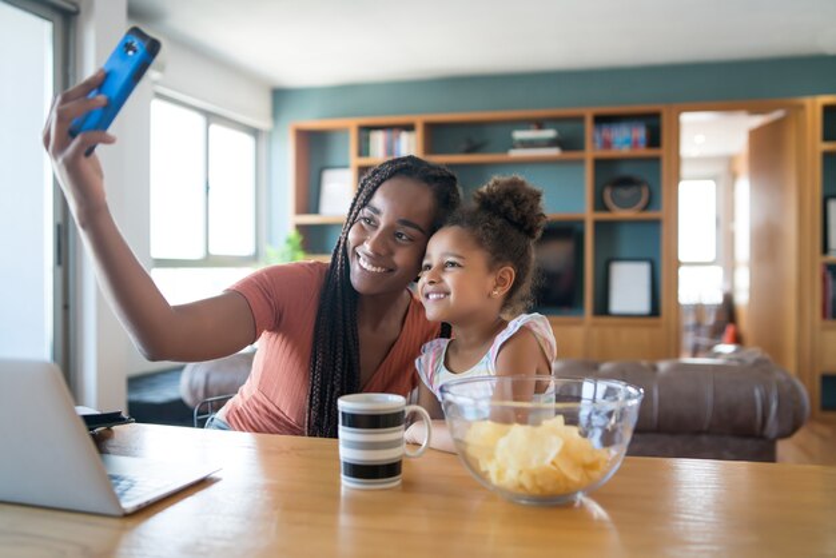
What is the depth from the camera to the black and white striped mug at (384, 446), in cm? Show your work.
Opposite edges: (384, 393), (384, 488)
Actual span parallel to the image plane ≈ 11.6 cm
Span in pixels = 488 - 393 = 95 px
Focal length ≈ 730 px
Depth = focal length · actual span / span in pixels = 730 · 11.6 / 95 = 89.1 cm
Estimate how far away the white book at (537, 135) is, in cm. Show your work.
Opposite edges: (510, 135), (558, 134)
Actual span parallel to the image plane ≈ 37.5 cm
Span in pixels = √((558 - 510)² + (135 - 134)²) = 48 px
Depth = focal length · actual span / span in pixels = 730 · 37.5 / 48 = 570.3 cm
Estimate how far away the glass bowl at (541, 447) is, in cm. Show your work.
Opposite edges: (444, 417), (638, 417)
Actual span parallel to the image plane ≈ 21.5 cm
Span in pixels = 638 - 444 = 194 px
Depth = focal length · actual span / span in pixels = 730 · 21.5 / 194 = 80.9 cm
